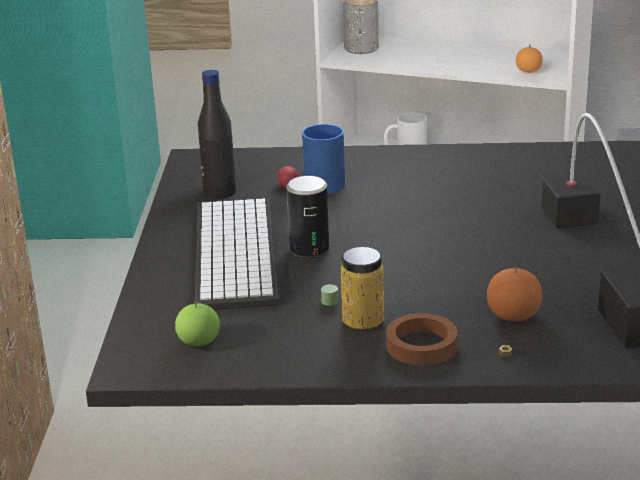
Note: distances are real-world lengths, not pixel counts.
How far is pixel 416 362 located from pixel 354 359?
89 millimetres

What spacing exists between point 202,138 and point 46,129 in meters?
1.288

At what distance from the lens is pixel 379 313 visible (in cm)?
183.8

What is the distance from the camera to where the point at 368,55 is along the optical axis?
3084 mm

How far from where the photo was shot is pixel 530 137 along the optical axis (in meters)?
3.199

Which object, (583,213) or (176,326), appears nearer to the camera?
(176,326)

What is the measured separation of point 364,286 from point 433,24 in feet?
4.916

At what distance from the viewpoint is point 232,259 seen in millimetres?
2020

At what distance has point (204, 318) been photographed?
5.878 ft

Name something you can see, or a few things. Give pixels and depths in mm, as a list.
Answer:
- can (308, 216): 2009 mm
- keyboard (235, 255): 2038 mm

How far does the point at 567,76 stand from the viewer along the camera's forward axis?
114.33 inches

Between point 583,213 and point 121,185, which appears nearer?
point 583,213

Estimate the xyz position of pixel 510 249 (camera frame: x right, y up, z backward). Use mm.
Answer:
(313, -16, -2051)

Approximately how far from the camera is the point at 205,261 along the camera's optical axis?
2017mm

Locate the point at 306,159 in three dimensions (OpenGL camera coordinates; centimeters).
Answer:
(-2.4, 14.5, -225.0)

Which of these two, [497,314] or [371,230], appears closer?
[497,314]

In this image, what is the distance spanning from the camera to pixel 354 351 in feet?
5.889

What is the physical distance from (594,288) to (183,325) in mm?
637
